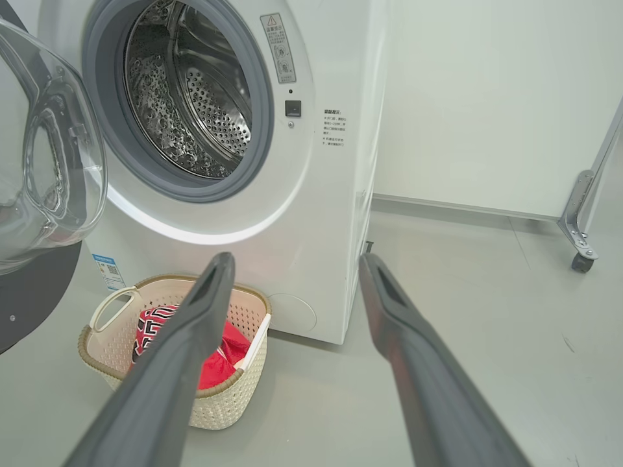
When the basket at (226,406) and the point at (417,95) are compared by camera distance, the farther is the point at (417,95).
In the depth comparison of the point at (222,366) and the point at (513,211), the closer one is the point at (222,366).
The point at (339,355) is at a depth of sixty-two centimetres.
